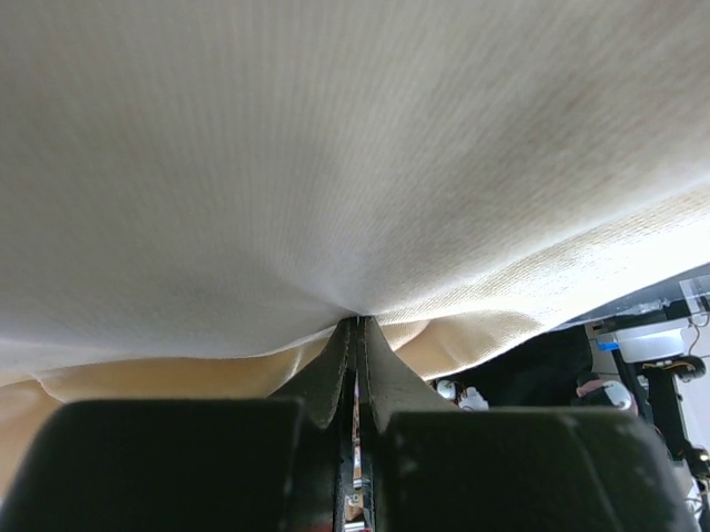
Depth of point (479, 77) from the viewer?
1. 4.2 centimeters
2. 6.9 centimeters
2. 6.9 centimeters
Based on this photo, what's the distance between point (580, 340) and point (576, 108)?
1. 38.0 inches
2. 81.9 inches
1. 38.0 inches
